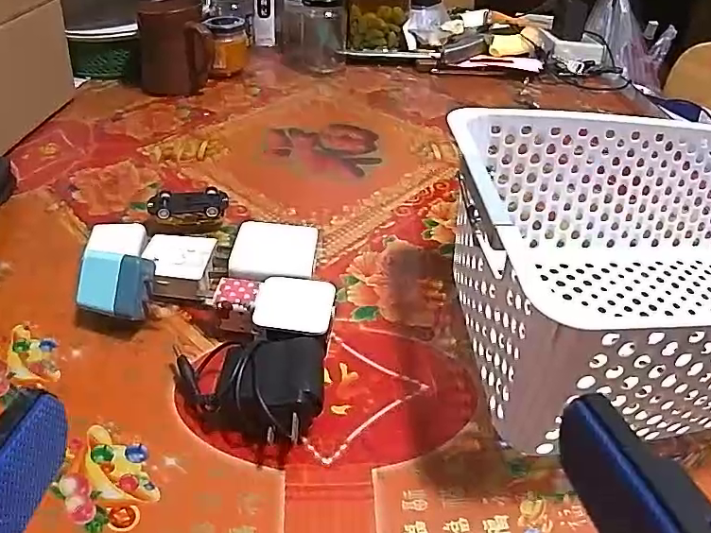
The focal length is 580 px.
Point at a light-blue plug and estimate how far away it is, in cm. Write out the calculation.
Location: (113, 281)
Edges: (109, 316), (120, 254)
Span in the image = sqrt((120 - 109)^2 + (316 - 254)^2) = 63 px
Actual span: about 4.2 cm
Distance = focal length * actual span / span in the image = 580 * 4.2 / 63 = 38.7 cm
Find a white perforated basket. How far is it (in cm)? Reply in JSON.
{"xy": [659, 281], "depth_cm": 41.0}
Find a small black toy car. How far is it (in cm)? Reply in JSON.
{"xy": [190, 201], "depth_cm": 47.5}
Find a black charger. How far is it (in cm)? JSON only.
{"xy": [268, 380], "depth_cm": 30.6}
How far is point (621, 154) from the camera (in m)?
0.383
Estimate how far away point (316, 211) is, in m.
0.510
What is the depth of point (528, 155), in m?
0.386
